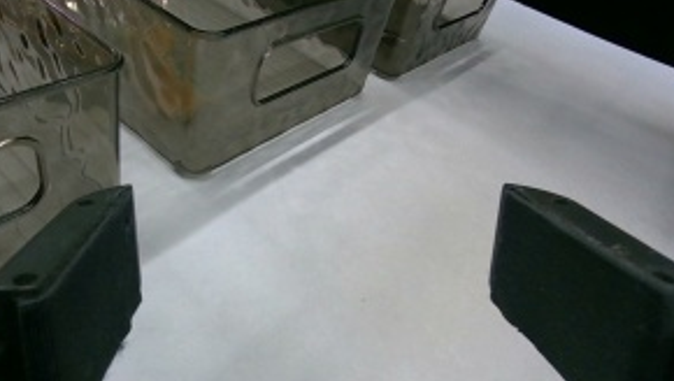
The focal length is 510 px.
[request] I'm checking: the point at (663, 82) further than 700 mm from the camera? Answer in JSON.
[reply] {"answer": false}
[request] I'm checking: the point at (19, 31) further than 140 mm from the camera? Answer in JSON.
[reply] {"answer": true}
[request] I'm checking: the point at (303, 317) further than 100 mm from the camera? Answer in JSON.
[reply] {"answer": true}
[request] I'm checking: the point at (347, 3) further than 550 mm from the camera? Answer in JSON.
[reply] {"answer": false}
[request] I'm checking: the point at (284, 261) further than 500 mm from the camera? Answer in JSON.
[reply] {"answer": false}
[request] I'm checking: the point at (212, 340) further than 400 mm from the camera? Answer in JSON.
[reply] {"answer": false}
